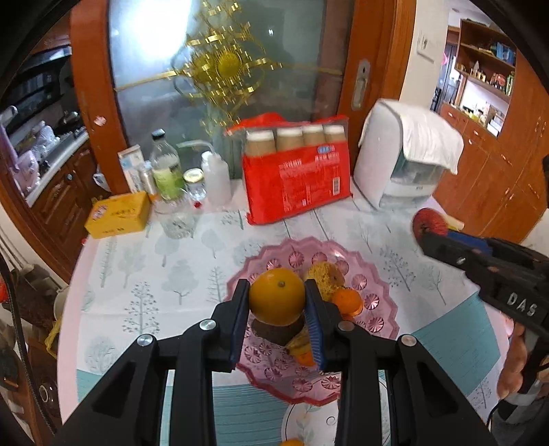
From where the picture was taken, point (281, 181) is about 427 millimeters away.
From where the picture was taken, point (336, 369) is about 66 millimeters away.
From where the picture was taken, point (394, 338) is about 256 millimeters away.
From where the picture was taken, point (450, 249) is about 102 millimeters away.
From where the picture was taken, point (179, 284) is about 375 millimeters away.
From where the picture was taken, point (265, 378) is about 231 millimeters away.
